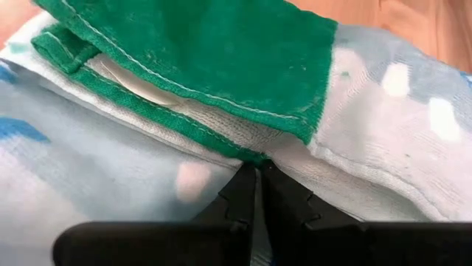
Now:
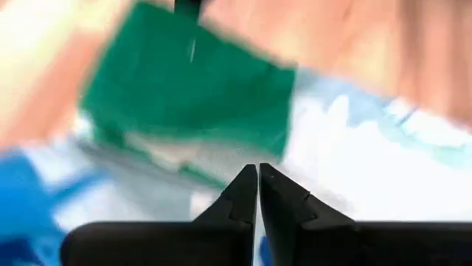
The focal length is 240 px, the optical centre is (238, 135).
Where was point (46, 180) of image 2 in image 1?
out of view
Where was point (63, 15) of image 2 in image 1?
out of view
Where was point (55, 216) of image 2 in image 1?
out of view
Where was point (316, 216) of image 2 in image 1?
on the gripper
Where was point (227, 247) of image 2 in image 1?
on the gripper
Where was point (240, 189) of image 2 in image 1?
on the gripper
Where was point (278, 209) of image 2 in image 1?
on the gripper
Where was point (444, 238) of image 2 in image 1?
on the gripper
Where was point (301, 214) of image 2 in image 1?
on the gripper
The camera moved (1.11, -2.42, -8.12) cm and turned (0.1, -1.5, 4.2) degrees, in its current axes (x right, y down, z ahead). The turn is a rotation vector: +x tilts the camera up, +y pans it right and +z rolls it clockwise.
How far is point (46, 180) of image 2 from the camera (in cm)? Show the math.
In image 1: out of view, so can't triangulate
Estimated depth: about 16.7 cm
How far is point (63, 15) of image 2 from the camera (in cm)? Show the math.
In image 1: out of view, so can't triangulate
Estimated depth: about 21.1 cm
